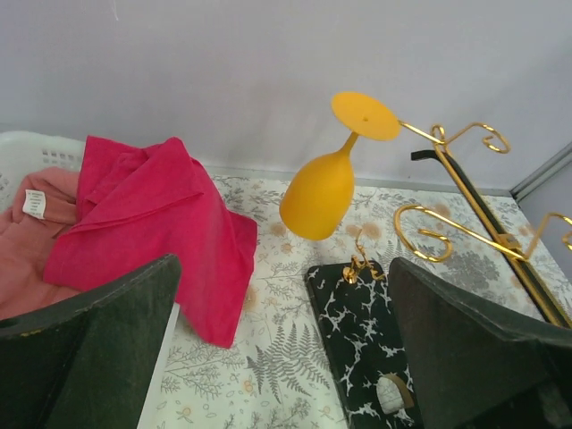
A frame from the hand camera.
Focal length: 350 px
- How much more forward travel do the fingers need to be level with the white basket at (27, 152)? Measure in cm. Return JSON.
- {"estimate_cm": 26.3}
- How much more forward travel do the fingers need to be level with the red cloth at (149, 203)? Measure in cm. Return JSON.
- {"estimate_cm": 20.1}
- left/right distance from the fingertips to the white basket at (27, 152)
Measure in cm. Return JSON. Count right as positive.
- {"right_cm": -32.6}
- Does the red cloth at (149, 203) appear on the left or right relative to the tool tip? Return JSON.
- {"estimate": "left"}
